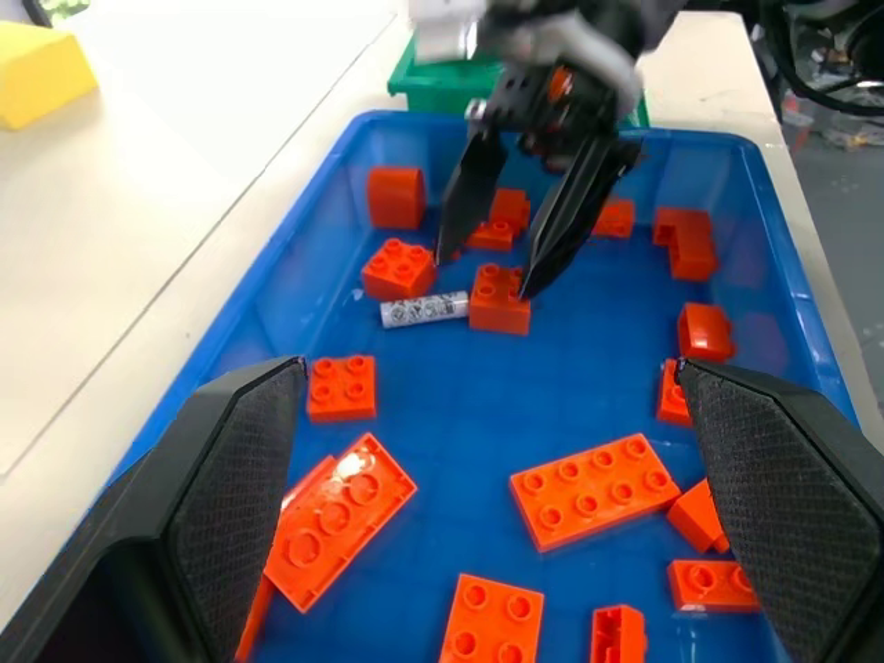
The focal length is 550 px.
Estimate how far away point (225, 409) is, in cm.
7.1
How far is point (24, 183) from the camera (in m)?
0.407
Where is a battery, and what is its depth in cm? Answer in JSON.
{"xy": [424, 311], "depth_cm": 27.1}
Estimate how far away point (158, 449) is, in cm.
6.5
